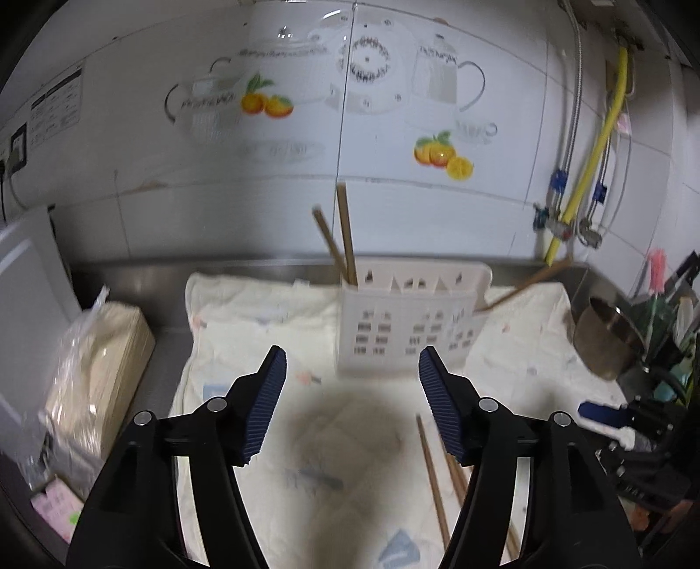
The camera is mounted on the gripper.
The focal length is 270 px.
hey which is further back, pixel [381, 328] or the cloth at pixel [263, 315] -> the cloth at pixel [263, 315]
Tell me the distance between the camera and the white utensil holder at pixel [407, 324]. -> 29 cm
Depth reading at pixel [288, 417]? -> 27 cm
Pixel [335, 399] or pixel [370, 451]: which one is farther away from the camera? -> pixel [335, 399]
